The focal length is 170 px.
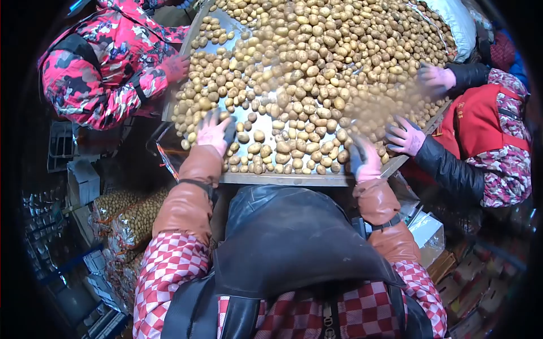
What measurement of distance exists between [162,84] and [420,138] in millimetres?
837

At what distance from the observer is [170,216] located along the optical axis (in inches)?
10.81

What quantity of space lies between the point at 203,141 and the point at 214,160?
0.098 metres

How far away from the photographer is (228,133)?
49.6cm

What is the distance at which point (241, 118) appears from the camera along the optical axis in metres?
0.537

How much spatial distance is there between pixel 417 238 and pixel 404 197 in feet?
0.828

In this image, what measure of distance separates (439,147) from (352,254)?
48.8 cm

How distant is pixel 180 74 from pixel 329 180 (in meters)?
0.599

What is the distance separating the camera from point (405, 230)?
0.316 meters

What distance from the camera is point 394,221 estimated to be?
34.4 cm

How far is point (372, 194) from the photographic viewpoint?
0.373 meters

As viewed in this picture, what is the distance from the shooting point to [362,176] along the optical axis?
15.55 inches

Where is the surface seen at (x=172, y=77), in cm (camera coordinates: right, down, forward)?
(-36.8, -30.6, 43.2)

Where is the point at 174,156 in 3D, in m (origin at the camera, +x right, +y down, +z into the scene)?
(-0.503, -0.059, 0.692)

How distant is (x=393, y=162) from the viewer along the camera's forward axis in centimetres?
49.0

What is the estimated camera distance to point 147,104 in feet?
1.687

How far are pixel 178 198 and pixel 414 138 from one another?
0.667 m

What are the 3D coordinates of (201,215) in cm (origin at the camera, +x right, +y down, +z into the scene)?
(-17.2, 9.7, 33.1)
